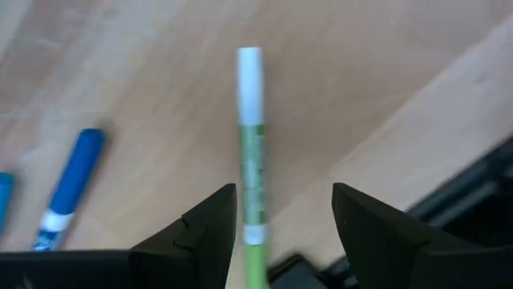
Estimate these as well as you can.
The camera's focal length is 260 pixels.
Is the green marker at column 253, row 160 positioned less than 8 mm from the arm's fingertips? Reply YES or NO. NO
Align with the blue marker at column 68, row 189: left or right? left
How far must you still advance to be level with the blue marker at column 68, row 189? 1.5 cm
